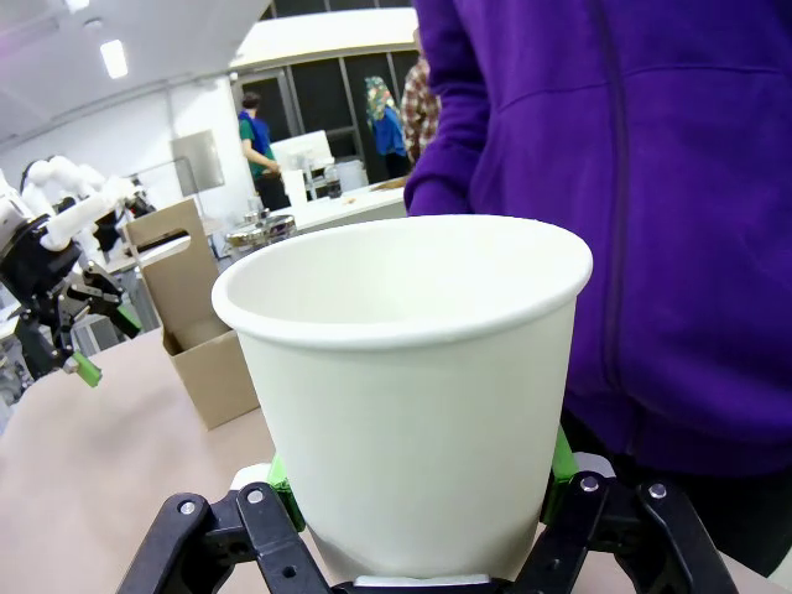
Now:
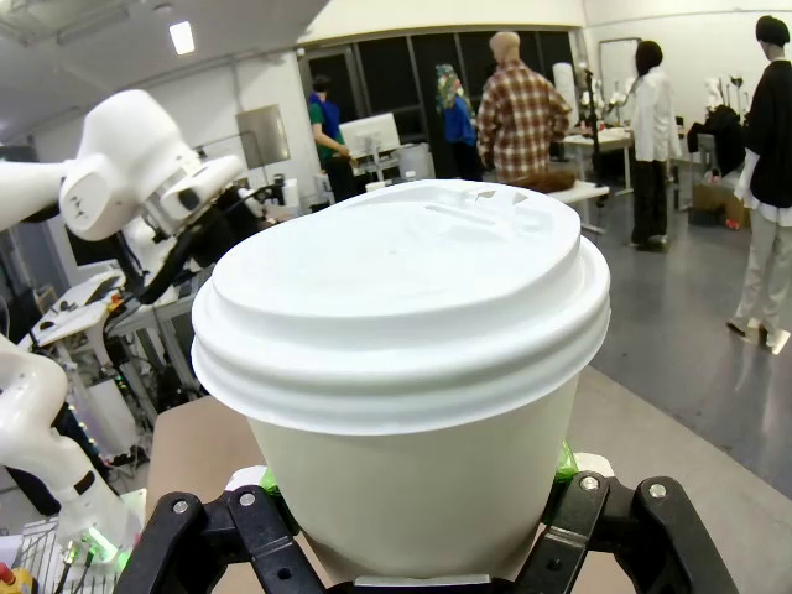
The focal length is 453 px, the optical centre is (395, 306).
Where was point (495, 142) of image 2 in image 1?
[420, 134]
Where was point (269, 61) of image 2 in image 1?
[202, 86]
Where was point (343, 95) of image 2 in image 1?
[276, 118]
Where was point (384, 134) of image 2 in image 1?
[316, 151]
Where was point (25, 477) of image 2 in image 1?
out of view
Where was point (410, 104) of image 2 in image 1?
[344, 126]
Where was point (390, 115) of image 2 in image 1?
[322, 133]
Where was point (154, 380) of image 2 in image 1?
hidden
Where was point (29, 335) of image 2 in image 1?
out of view
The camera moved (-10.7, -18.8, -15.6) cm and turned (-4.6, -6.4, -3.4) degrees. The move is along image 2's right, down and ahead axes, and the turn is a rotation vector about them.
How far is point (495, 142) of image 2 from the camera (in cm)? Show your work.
In image 1: (420, 134)
Lens distortion: too large to triangulate
Depth by eye ~ 245.1 cm
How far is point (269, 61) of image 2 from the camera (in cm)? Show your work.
In image 1: (202, 86)
Lens distortion: too large to triangulate
Depth by eye ~ 543.5 cm
